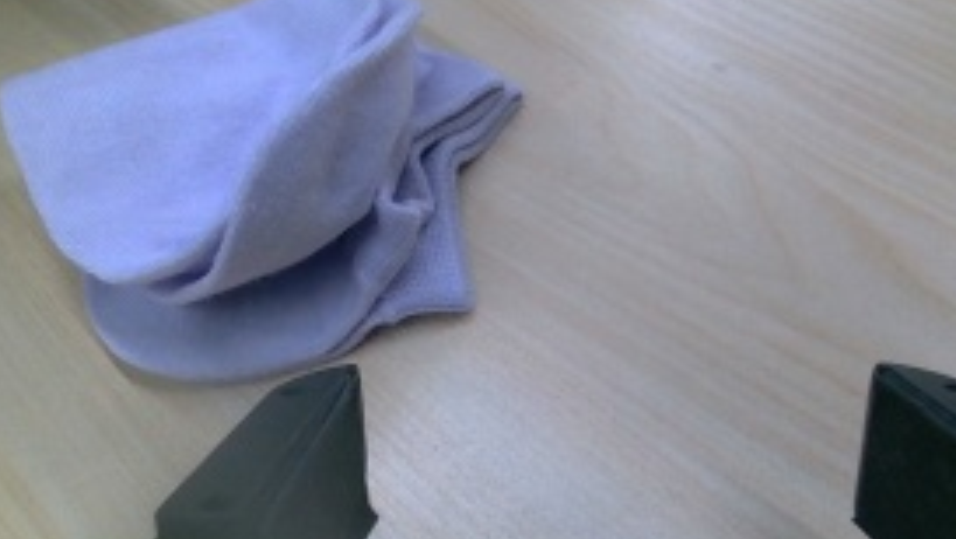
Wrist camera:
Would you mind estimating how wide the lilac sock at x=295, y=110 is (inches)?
3.9 inches
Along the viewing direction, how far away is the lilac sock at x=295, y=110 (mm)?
120 millimetres
